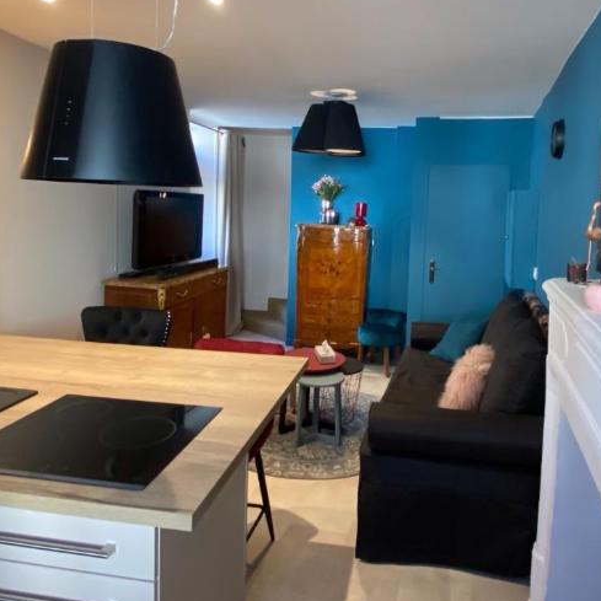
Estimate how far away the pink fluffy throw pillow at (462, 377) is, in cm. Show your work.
Edges: (478, 344), (456, 410)
Physical size ≈ 35.5 cm
Size in the image = sqrt((478 - 456)^2 + (410 - 344)^2) = 70 px
Focal length ≈ 490 px
Distance from the camera = focal length * physical size / size in the image = 490 * 35.5 / 70 = 248.5 cm
